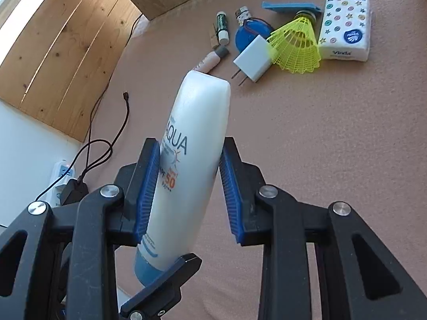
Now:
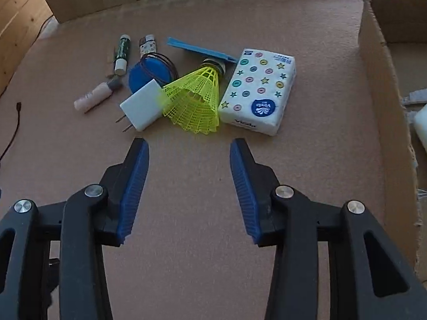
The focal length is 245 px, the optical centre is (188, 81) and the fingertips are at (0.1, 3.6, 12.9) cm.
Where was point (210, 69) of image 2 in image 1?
[304, 18]
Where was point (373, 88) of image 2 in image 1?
out of view
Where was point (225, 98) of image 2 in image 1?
[321, 36]
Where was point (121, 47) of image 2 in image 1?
[220, 21]
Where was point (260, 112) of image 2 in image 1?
[352, 40]
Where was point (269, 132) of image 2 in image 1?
[361, 57]
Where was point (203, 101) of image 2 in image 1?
[304, 42]
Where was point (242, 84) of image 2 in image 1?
[333, 22]
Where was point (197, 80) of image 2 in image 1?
[296, 25]
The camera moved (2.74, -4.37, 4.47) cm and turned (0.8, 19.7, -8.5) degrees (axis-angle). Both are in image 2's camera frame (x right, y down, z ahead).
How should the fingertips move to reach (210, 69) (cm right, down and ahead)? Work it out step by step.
In image 1: (304, 18)
Lens distortion: too large to triangulate
Depth by eye ~ 24.6 cm
Right of the camera = (x - centre x) * depth / focal length = (210 - 188) * 24.6 / 245 = 2.2 cm
Down from the camera = (y - centre y) * depth / focal length = (69 - 81) * 24.6 / 245 = -1.2 cm
From the fingertips = (right, down, depth) - fingertips = (2.2, -1.2, 24.6) - (0.1, 3.6, 12.9) = (2.1, -4.8, 11.7) cm
Between the fingers? no
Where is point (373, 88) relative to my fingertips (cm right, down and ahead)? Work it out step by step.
In image 1: out of view, so can't triangulate
Depth by eye ~ 17.8 cm
Right of the camera ~ 17.1 cm
Down from the camera ~ 0.7 cm
From the fingertips = (right, down, depth) - fingertips = (17.1, 0.7, 17.8) - (0.1, 3.6, 12.9) = (17.0, -2.9, 4.9) cm
Between the fingers? no
